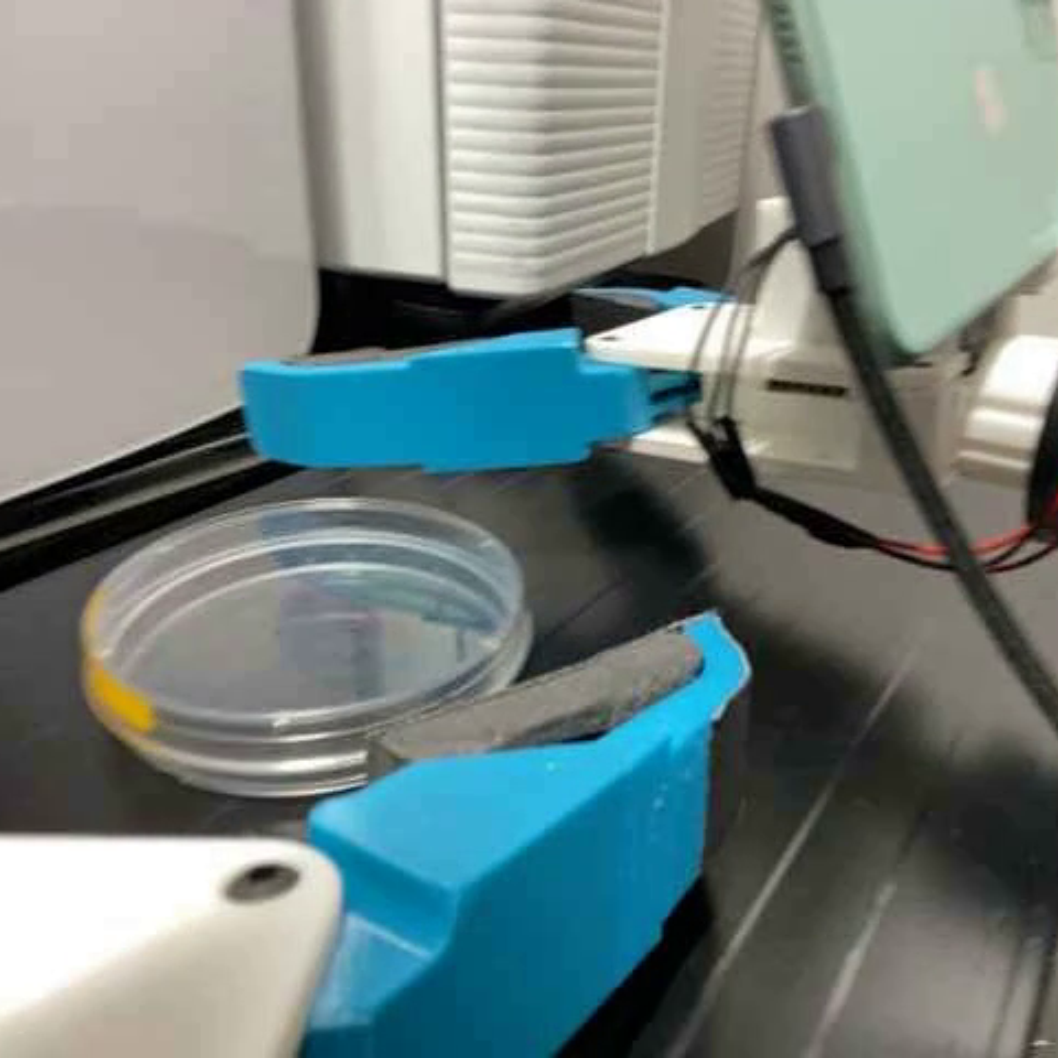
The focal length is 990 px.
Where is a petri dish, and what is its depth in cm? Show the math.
Location: (311, 629)
Endpoints: (85, 694), (525, 599)
Apparent span = sqrt((525 - 85)**2 + (694 - 599)**2) = 450 px
Physical span ~ 8.9 cm
Depth = focal length * physical span / apparent span = 990 * 8.9 / 450 = 19.6 cm
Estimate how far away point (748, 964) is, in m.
0.159
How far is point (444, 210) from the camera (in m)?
0.383
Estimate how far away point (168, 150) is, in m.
0.302
